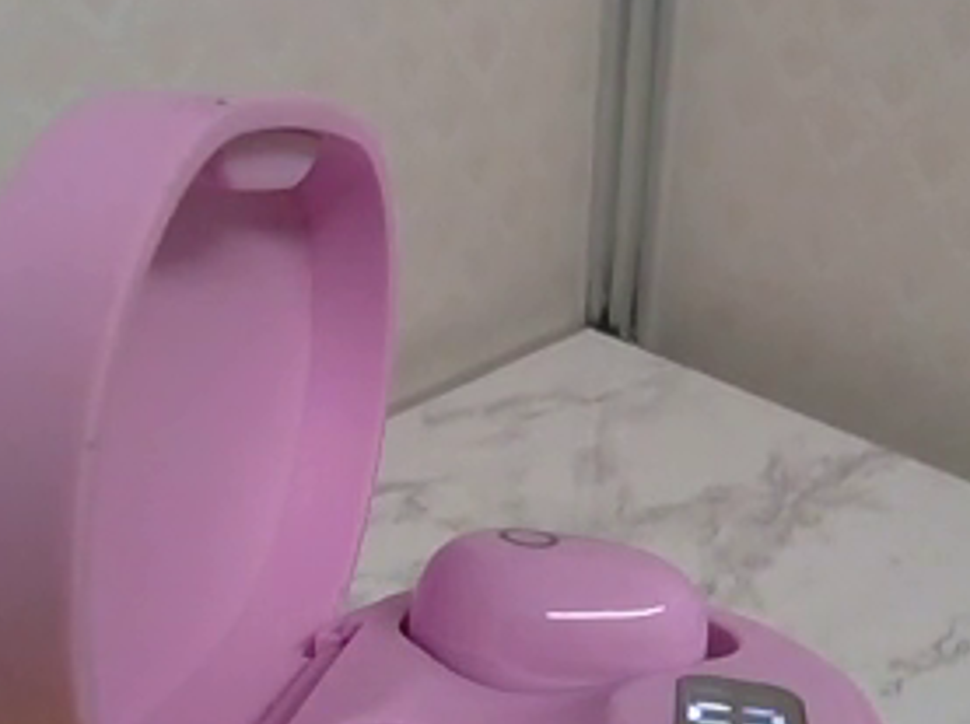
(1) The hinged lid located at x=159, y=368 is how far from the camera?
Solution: 86 mm
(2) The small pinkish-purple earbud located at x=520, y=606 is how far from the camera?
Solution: 91 mm
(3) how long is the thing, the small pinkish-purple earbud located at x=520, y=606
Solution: 21 mm
